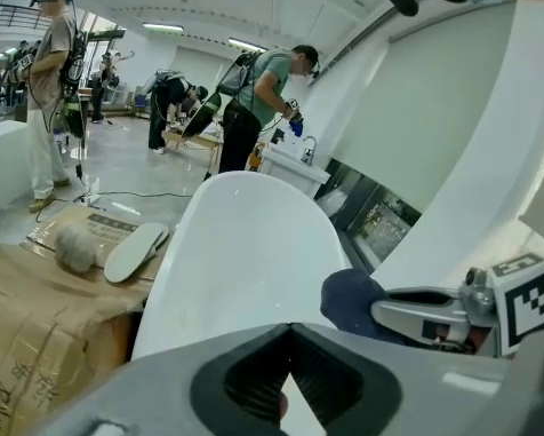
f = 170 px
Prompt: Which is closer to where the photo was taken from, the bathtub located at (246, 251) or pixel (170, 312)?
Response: Pixel (170, 312) is the nearer one.

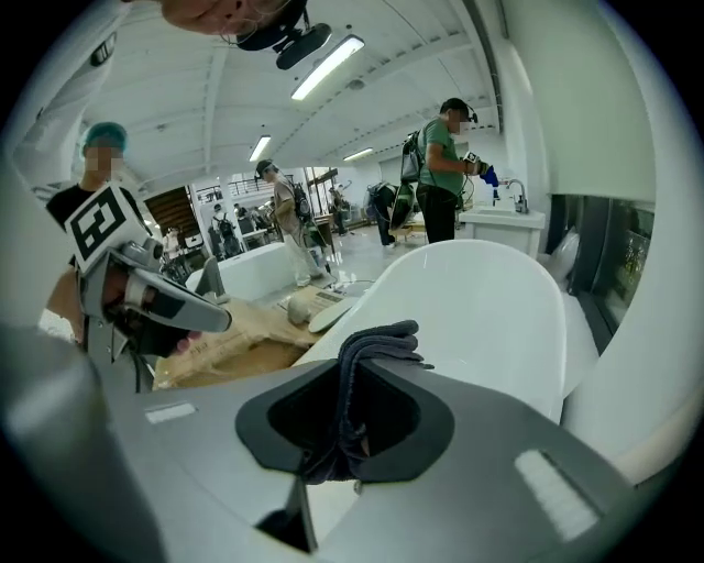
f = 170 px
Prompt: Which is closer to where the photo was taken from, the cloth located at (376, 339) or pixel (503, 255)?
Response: The cloth located at (376, 339) is the nearer one.

